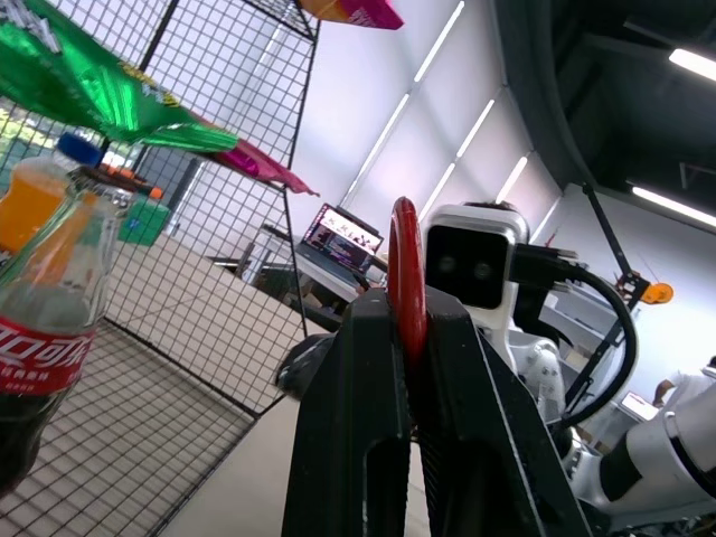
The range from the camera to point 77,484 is 259 mm.
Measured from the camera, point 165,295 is 592 mm away.
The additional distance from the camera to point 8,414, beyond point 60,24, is 58 mm.
